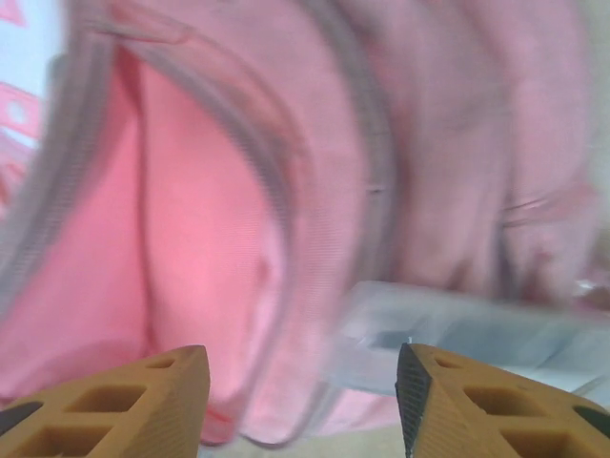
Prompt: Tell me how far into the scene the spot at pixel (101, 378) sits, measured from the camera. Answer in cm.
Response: 7.3 cm

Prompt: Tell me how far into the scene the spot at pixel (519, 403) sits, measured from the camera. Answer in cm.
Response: 6.8 cm

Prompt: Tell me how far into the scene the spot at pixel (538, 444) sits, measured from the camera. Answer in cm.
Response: 6.0 cm

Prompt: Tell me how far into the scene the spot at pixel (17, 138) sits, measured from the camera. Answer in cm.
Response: 22.4 cm

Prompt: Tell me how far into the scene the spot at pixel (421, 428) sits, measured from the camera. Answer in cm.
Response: 7.8 cm

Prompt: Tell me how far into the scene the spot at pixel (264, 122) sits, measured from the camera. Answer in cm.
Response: 12.4 cm

